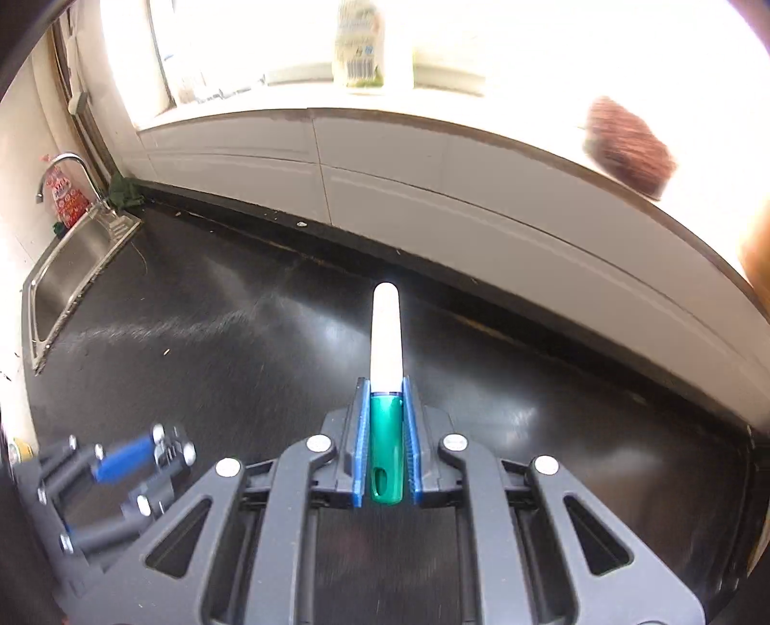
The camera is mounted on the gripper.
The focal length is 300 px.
Query: need width of the marker located at (x=386, y=366)
Give it in centimeters.
Result: 1.1 cm
Query: What depth does the camera see the marker located at (x=386, y=366) at?
A. 2.6 cm
B. 11.7 cm
C. 1.3 cm
D. 5.6 cm
Result: B.
